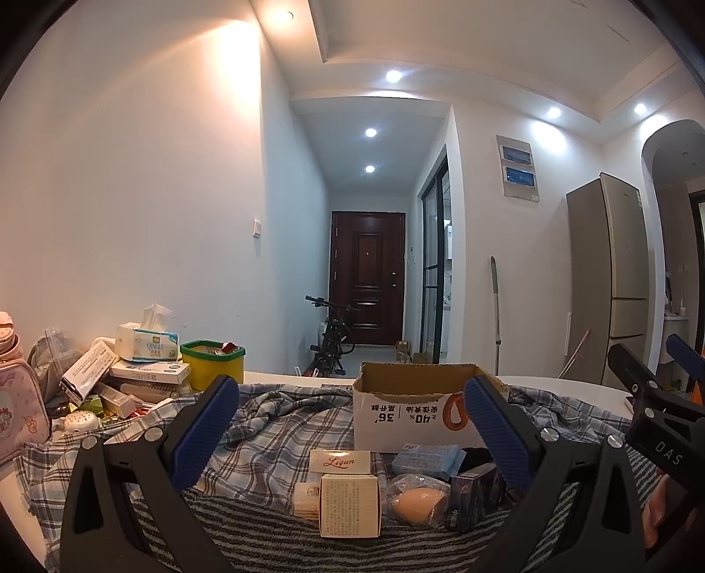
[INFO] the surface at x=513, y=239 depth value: 5.2 ft.
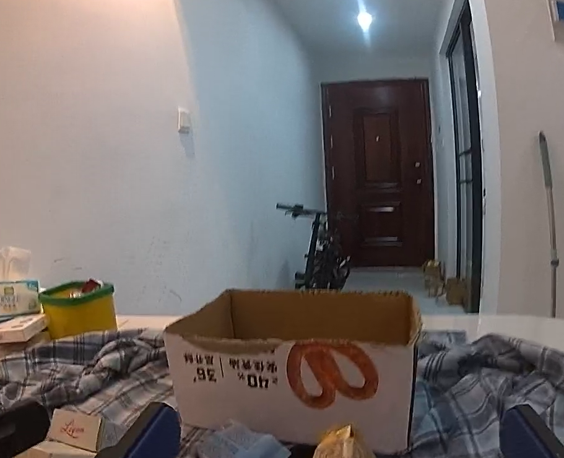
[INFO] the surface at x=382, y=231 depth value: 13.8 ft.
